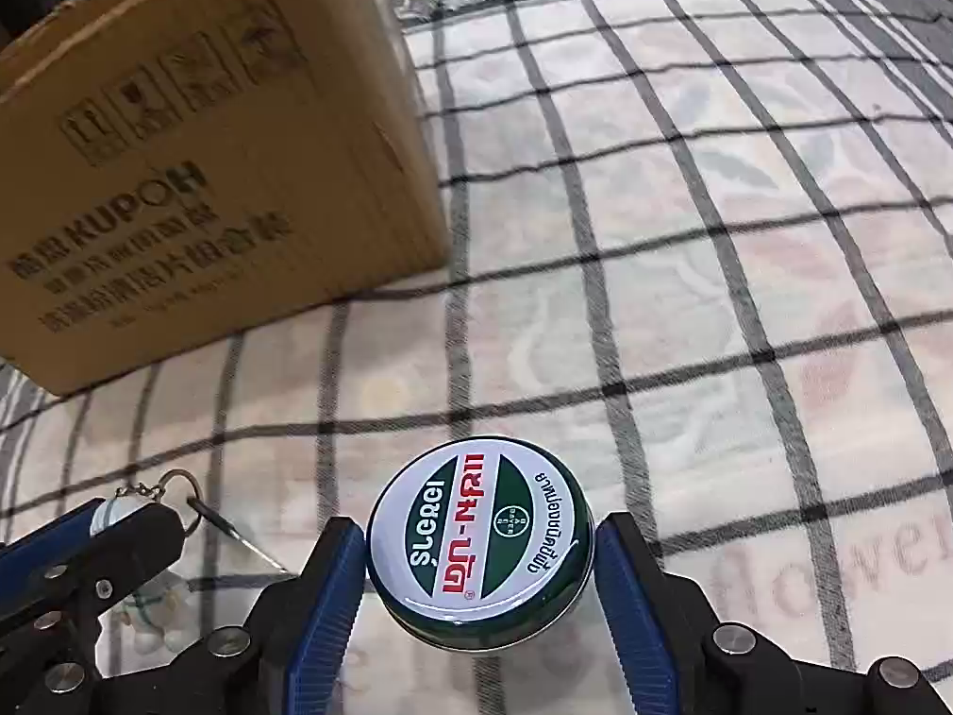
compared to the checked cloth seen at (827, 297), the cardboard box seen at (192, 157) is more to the left in this shot.
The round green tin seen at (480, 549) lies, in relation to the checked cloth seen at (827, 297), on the left side of it in the image.
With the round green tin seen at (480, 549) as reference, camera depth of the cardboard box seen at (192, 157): farther.
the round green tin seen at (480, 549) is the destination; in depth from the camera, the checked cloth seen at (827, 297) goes closer
